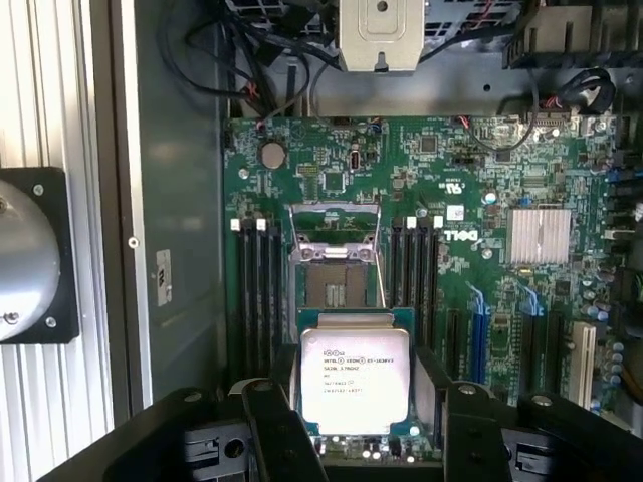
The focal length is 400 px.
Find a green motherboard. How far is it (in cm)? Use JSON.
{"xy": [481, 171], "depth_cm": 30.7}
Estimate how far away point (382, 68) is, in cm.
22.5
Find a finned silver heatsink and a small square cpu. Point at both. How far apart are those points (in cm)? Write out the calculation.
Finned silver heatsink: pixel (539, 235), depth: about 30.1 cm
Small square cpu: pixel (356, 381), depth: about 13.8 cm
Difference in the image plane: about 16.4 cm
Depth difference = 30.1 - 13.8 = 16.3 cm
Straight-line distance = sqrt(difference in the image plane^2 + depth difference^2) = sqrt(16.4^2 + 16.3^2) = 23.1 cm
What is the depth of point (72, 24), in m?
0.336
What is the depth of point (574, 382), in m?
0.313
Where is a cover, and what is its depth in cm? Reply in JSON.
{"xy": [337, 250], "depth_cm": 31.3}
